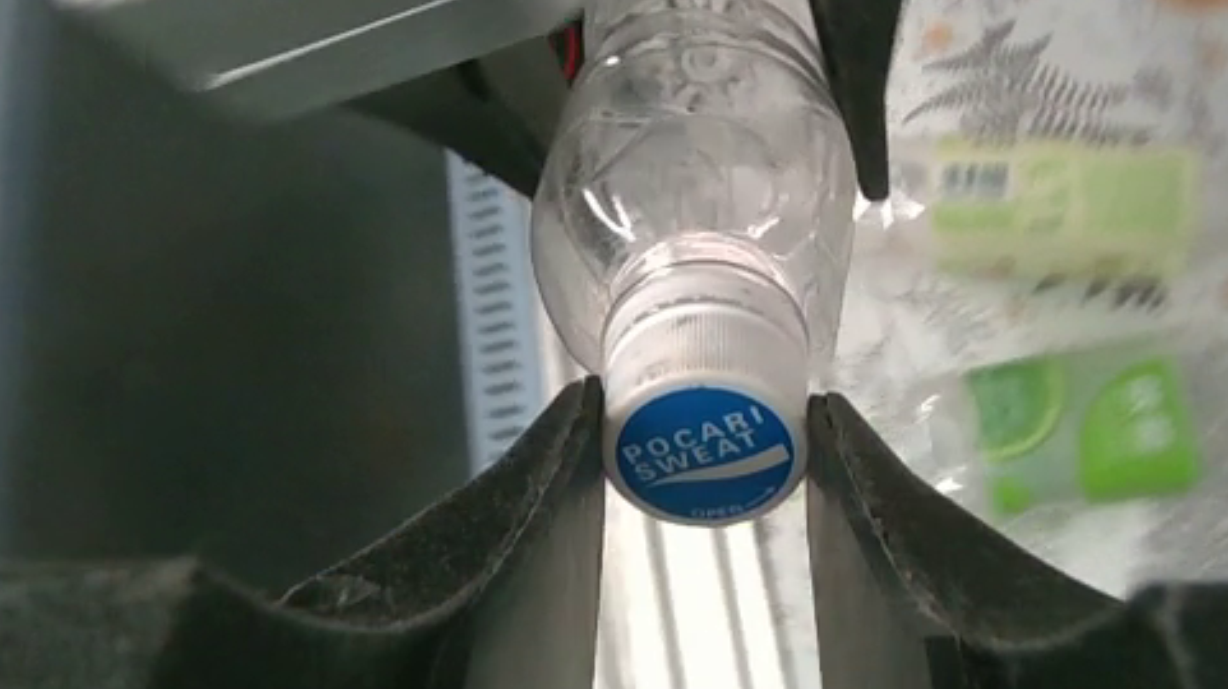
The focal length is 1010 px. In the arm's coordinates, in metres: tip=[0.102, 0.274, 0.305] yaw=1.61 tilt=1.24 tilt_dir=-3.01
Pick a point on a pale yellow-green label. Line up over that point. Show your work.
Pale yellow-green label: at (1027, 207)
Spot straight below the gripper: (710, 408)
Offset right in the image ≈ 0.056 m
Offset up in the image ≈ 0.127 m
Image right, in the arm's axes = (cos(yaw), sin(yaw)) = (cos(1.61), sin(1.61)) = (-0.039, 0.999)
Image up, in the arm's axes = (-sin(yaw), cos(yaw)) = (-0.999, -0.039)
Move = offset right * image right + offset up * image up = 0.056 * (-0.039, 0.999) + 0.127 * (-0.999, -0.039) = (-0.129, 0.051) m
Goal = tip + move = (0.102, 0.274) + (-0.129, 0.051) = (-0.027, 0.325) m
Length of the move = sqrt((-0.129)^2 + 0.051^2) = 0.139 m
Lined up before moving (within 0.02 m)? 0.139 >= 0.02, so no
